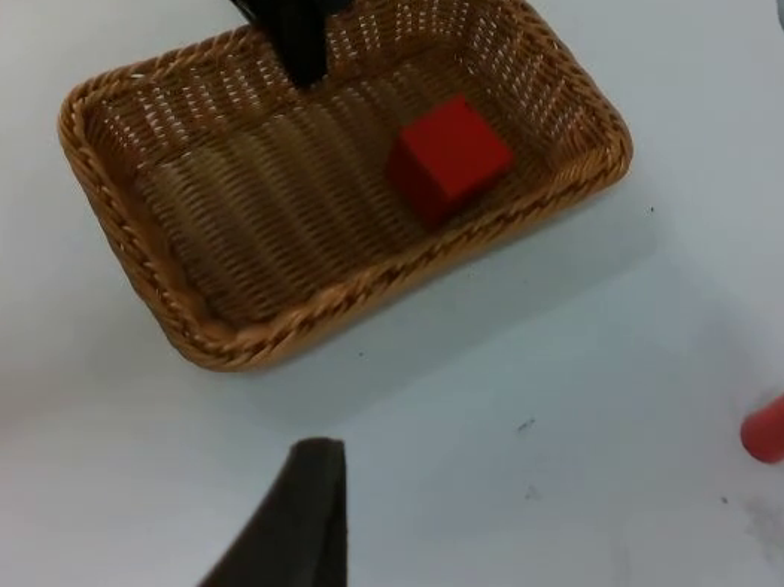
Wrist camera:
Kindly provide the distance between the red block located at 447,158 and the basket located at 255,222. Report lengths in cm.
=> approximately 11.9 cm
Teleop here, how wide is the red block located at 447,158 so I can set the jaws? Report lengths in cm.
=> approximately 6.5 cm
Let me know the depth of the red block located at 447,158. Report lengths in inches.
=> approximately 20.0 in
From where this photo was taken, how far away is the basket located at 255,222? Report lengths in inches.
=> approximately 21.0 in
